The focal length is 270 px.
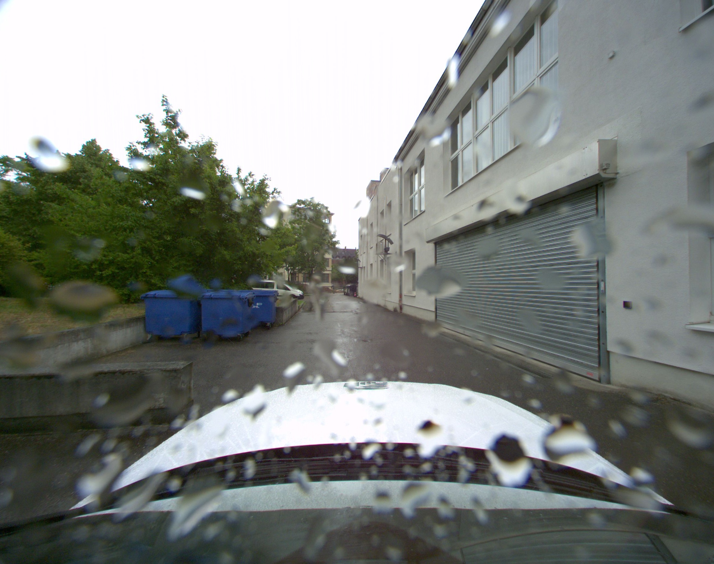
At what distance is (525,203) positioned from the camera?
5.49 meters

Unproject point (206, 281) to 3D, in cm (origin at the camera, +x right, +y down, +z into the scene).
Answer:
(-704, 3, 1211)

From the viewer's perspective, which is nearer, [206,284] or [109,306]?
[109,306]

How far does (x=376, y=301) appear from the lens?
20.4m

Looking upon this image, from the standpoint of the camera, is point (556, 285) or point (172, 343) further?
point (172, 343)

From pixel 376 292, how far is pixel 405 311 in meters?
6.19

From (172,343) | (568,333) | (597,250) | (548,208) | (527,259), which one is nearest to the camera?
(597,250)

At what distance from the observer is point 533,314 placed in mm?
5684

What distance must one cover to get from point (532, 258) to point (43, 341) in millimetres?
9025

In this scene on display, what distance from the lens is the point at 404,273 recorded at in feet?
47.5

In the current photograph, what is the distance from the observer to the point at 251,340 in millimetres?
7322

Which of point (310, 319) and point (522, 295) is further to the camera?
point (310, 319)

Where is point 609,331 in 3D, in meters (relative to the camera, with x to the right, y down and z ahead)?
(3.89, 0.79, 4.20)

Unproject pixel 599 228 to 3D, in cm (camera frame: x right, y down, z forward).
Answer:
(382, -82, 430)

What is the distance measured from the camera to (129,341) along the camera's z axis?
20.6 ft

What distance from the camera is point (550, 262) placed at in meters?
5.25

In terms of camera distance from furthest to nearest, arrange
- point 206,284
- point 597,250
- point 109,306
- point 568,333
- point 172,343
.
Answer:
point 206,284 > point 109,306 > point 172,343 > point 568,333 > point 597,250

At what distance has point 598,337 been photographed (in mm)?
4320

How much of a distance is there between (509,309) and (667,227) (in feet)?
10.6

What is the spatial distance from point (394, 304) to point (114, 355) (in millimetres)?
12580

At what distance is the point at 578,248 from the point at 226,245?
12440 mm

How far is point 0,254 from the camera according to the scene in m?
10.1

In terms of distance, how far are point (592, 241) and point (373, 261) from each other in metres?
17.9
